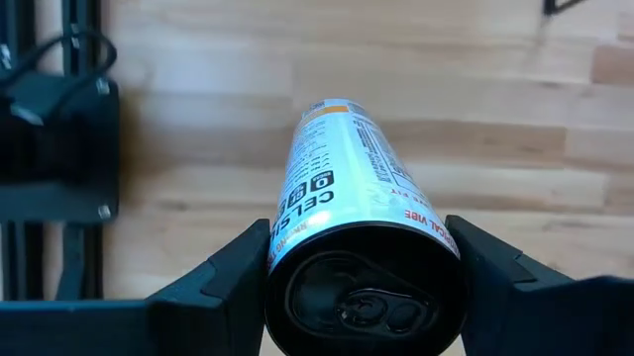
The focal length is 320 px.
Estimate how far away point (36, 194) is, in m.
0.264
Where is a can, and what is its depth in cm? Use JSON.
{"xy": [367, 286], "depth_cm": 7.7}
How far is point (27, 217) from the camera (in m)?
0.266
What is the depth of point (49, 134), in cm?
23.7
